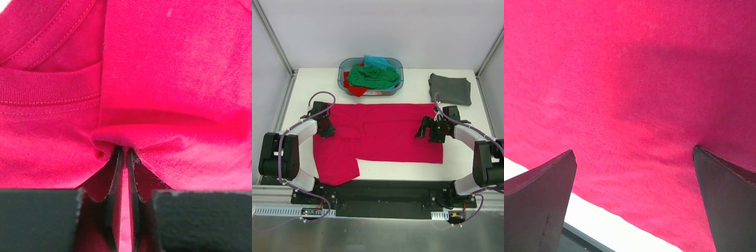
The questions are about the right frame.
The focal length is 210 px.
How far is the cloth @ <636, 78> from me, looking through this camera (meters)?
0.144 meters
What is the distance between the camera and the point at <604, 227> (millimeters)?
261 millimeters
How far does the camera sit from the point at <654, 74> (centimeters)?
13.5 centimeters
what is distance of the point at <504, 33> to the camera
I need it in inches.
7.9 inches
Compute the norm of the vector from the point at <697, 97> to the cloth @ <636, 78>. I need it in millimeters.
44 millimeters
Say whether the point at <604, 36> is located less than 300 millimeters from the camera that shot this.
yes
